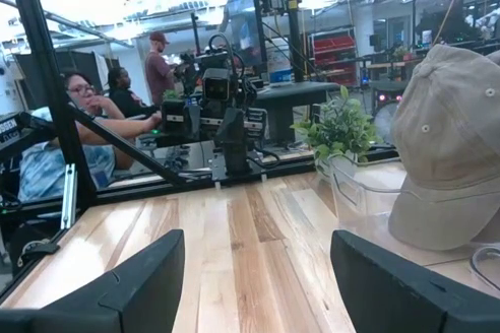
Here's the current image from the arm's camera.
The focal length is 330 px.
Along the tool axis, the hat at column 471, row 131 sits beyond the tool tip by 23.5 cm.
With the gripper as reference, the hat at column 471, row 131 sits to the right.
